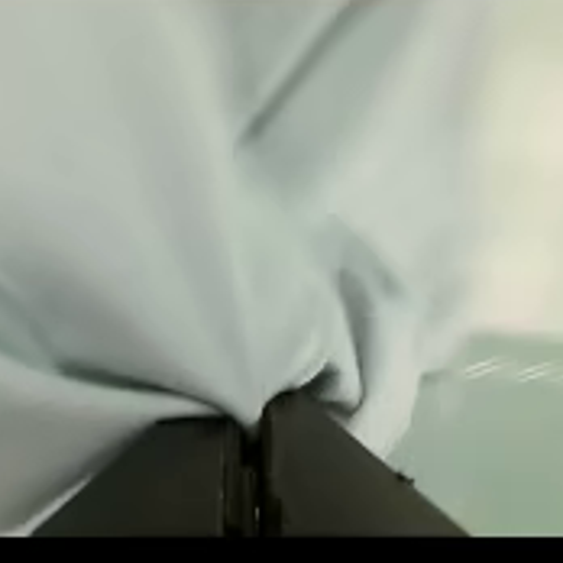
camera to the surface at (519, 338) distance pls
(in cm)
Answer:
About 40.6 cm.
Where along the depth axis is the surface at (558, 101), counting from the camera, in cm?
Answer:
About 37.9 cm.
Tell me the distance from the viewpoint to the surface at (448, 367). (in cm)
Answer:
About 38.8 cm.
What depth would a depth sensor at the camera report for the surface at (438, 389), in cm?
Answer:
About 39.1 cm.
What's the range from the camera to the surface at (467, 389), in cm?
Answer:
About 40.0 cm.
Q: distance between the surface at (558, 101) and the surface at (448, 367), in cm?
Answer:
About 13.9 cm.
